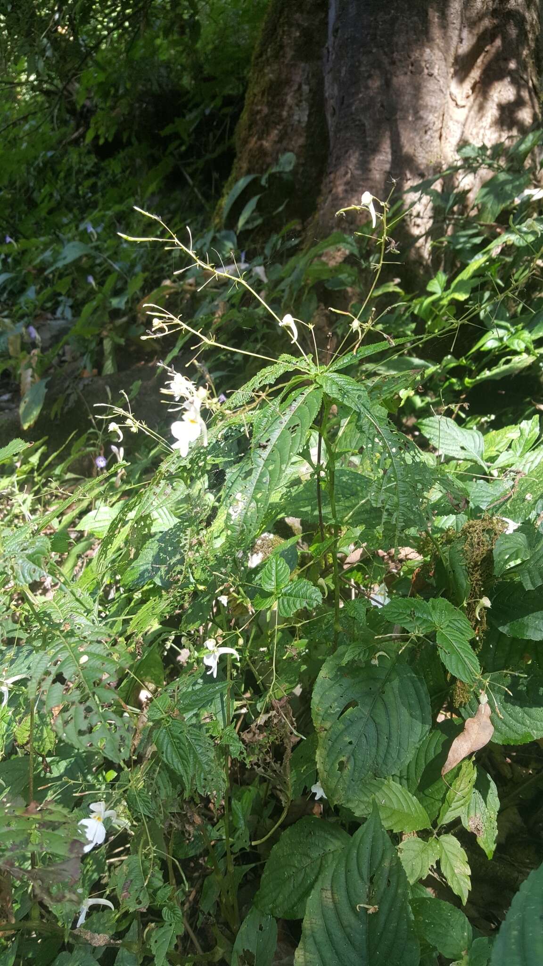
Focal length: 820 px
the serrated green leaf at column 366, row 722 physical width = 0.090 m
